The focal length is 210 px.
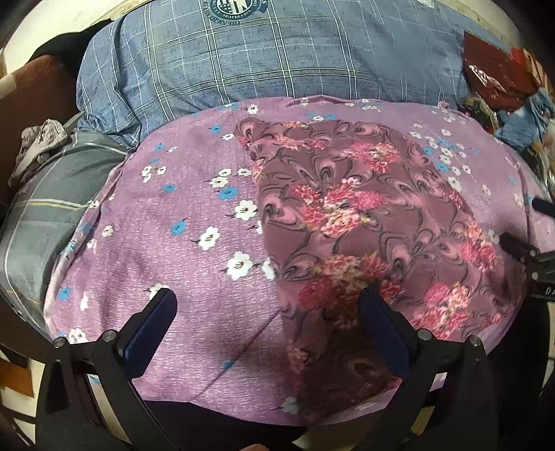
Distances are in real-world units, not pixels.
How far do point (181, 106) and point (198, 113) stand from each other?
4.7cm

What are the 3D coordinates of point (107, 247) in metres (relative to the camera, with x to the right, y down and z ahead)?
(-0.197, 0.021, 0.202)

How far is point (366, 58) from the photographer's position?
13.04 inches

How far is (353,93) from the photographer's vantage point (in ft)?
1.322

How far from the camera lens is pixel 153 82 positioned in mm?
356

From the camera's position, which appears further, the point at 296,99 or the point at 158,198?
the point at 296,99

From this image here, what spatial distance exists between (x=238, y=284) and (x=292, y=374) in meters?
0.090

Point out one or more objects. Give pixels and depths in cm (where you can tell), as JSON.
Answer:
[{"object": "crumpled grey cloth", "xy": [38, 146]}, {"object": "blue checked pillow", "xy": [264, 59], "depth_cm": 35.0}, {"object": "grey striped pillow", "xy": [45, 208]}, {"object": "purple flowered pillow", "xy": [180, 271], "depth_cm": 19.9}]

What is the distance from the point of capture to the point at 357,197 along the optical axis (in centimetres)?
17.6

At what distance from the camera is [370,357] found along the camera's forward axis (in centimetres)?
11.6

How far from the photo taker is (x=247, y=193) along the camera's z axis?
24.9cm

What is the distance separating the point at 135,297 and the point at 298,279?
162mm

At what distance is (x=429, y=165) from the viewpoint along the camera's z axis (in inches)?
7.55

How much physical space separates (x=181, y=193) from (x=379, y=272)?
0.253 metres

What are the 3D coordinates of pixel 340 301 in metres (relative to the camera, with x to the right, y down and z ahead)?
(0.048, 0.049, 0.136)

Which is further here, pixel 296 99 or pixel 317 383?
pixel 296 99

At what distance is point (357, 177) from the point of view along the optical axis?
0.190 m

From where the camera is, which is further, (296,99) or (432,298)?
(296,99)
